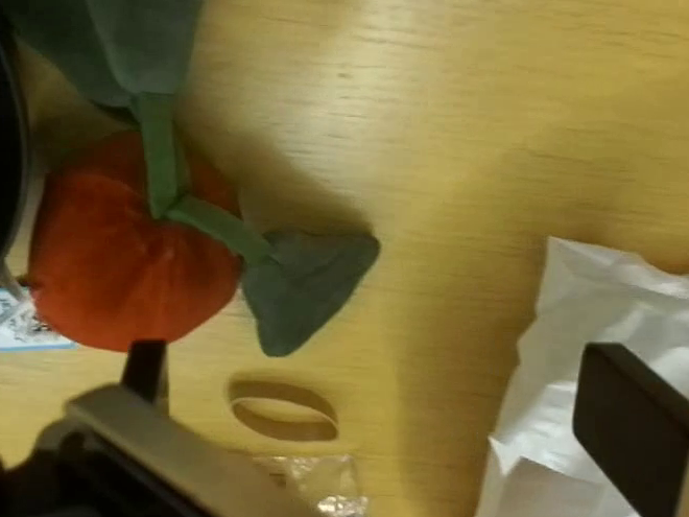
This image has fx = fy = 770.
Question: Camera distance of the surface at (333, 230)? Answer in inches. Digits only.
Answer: 12.9

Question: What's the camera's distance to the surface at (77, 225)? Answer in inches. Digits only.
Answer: 9.6

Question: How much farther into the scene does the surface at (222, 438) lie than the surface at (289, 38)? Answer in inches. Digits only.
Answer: 3.4

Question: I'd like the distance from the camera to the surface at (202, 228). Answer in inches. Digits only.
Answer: 9.9

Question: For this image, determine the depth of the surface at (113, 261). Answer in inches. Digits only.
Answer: 9.6

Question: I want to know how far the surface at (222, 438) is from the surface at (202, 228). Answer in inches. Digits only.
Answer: 6.1

